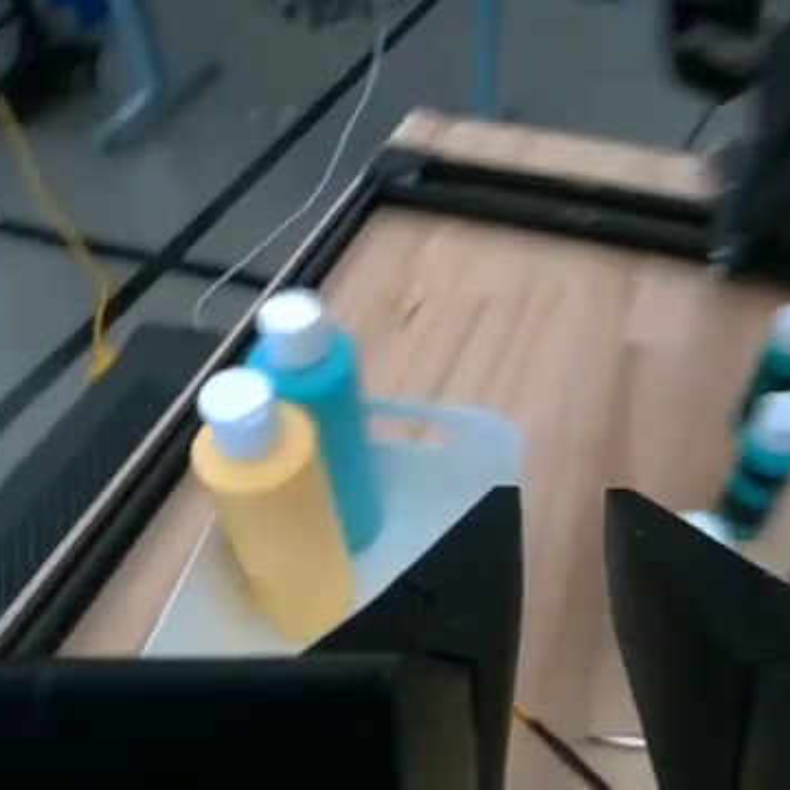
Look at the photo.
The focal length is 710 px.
- To keep the yellow bottle seen at column 260, row 468 from colliding with the blue bottle seen at column 775, row 446, which sideways direction in the image should it not be moved, right or left?
- right
- Numbering them 1 and 2 from the right in this photo, which gets number 1, the blue bottle seen at column 775, row 446 or the yellow bottle seen at column 260, row 468?
- the blue bottle
- To bring the white cap seen at column 240, row 393 to the middle of the view, should the image content be dragged left or right?
- right
